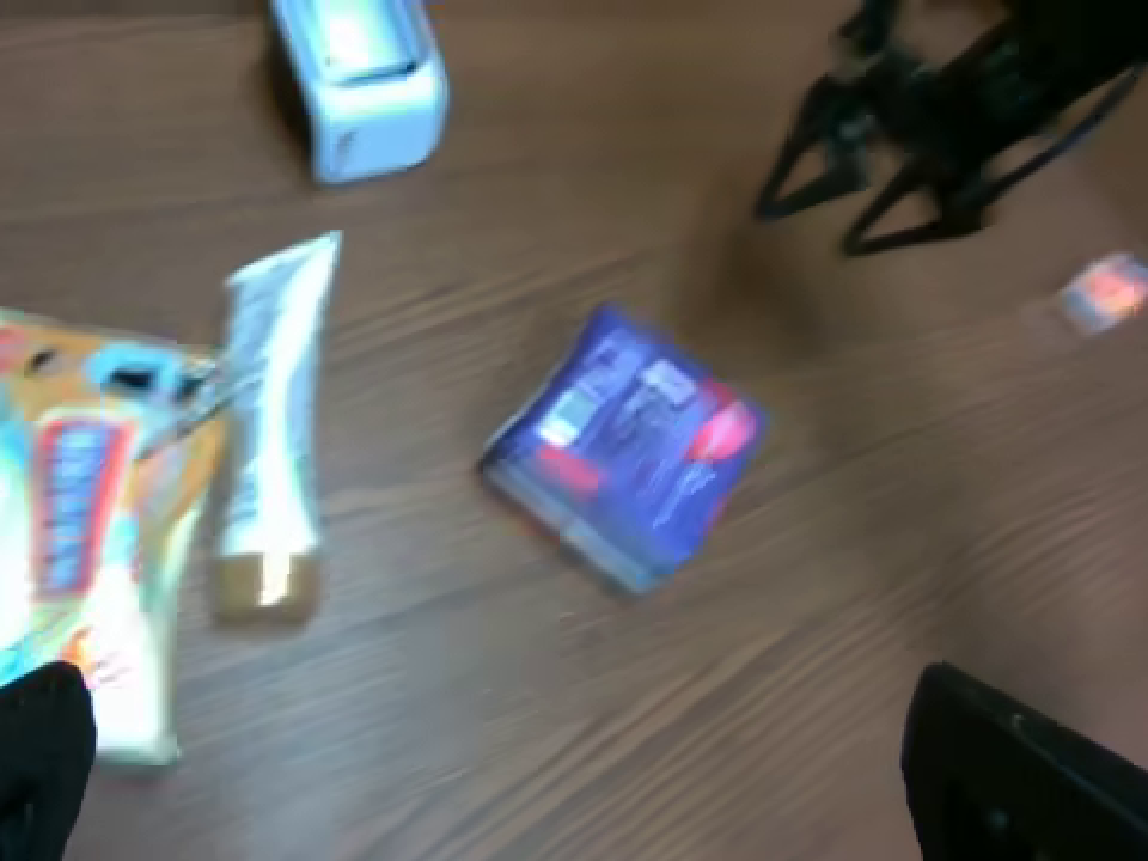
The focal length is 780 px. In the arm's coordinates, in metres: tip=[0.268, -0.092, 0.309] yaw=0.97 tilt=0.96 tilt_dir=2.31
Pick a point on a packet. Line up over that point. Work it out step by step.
Packet: at (618, 458)
Spot straight below the gripper: (270, 792)
Error right in the picture ≈ 0.162 m
Error up in the picture ≈ 0.172 m
Picture right, in the arm's axes = (cos(yaw), sin(yaw)) = (cos(0.97), sin(0.97)) = (0.565, 0.825)
Picture up, in the arm's axes = (-sin(yaw), cos(yaw)) = (-0.825, 0.565)
Move = error right × picture right + error up × picture up = 0.162 × (0.565, 0.825) + 0.172 × (-0.825, 0.565) = (-0.050, 0.231) m
Target = tip + move = (0.268, -0.092) + (-0.050, 0.231) = (0.218, 0.139) m
Length of the move = √((-0.050)² + 0.231²) = 0.236 m
Lined up to begin with (within 0.02 m)? 0.236 ≥ 0.02, so no
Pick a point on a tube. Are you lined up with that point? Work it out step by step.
Tube: at (278, 288)
Spot straight below the gripper: (270, 792)
Error right in the picture ≈ -0.032 m
Error up in the picture ≈ 0.251 m
Picture right, in the arm's axes = (cos(yaw), sin(yaw)) = (cos(0.97), sin(0.97)) = (0.565, 0.825)
Picture up, in the arm's axes = (-sin(yaw), cos(yaw)) = (-0.825, 0.565)
Move = error right × picture right + error up × picture up = -0.032 × (0.565, 0.825) + 0.251 × (-0.825, 0.565) = (-0.225, 0.115) m
Target = tip + move = (0.268, -0.092) + (-0.225, 0.115) = (0.043, 0.023) m
Length of the move = √((-0.225)² + 0.115²) = 0.253 m
Lined up (within 0.02 m)? 0.253 ≥ 0.02, so no
